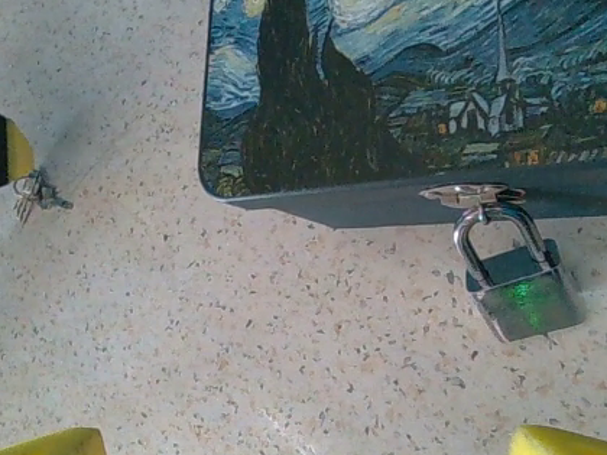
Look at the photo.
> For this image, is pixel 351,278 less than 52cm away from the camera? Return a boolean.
True
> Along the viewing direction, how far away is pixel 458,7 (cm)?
14.8cm.
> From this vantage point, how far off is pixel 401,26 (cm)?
15.7cm.
